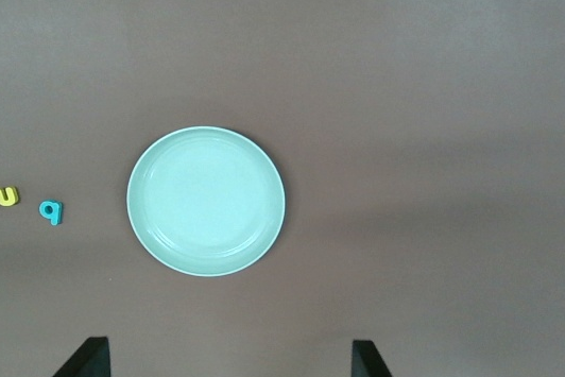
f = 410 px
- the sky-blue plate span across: 8 inches.
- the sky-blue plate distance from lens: 21 inches.
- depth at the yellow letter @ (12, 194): 21 inches.
